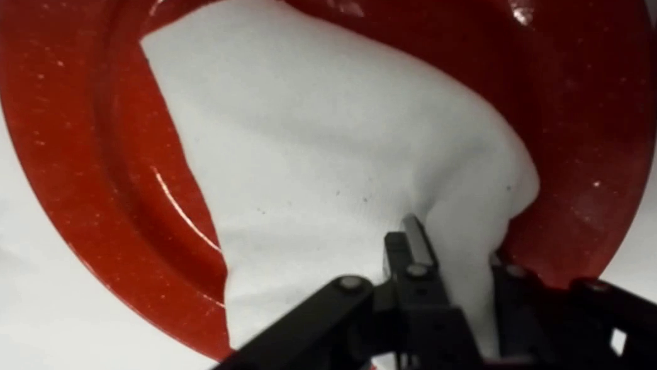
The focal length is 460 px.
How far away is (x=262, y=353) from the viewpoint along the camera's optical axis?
0.306 ft

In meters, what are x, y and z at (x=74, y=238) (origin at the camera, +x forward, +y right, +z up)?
(0.235, -0.126, -0.027)

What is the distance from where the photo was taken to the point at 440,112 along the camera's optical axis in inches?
6.16

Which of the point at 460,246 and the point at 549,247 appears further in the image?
the point at 549,247

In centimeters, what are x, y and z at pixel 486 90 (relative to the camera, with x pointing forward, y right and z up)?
(17.8, 6.2, 3.7)

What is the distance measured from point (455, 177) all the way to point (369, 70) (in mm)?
49

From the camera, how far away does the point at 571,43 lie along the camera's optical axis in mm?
155

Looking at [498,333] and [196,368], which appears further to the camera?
[196,368]

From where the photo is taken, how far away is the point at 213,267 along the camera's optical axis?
25.0 centimetres

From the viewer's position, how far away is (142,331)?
320mm

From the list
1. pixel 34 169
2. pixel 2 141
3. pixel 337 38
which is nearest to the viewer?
pixel 337 38

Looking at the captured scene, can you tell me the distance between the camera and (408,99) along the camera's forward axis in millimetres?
160

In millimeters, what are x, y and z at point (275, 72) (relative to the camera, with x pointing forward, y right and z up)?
(174, -20, 42)

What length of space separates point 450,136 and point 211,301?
161 mm

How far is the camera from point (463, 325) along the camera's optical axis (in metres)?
0.10

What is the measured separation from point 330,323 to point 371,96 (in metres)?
0.09

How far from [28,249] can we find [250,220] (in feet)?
0.61

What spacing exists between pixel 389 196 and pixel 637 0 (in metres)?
0.10

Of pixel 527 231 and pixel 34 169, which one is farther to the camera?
pixel 34 169

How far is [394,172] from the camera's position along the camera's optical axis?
0.17 meters

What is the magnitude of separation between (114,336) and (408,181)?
0.27 m

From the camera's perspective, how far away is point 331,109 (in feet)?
0.56

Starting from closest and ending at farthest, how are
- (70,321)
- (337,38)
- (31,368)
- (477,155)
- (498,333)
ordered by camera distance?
(498,333), (477,155), (337,38), (70,321), (31,368)
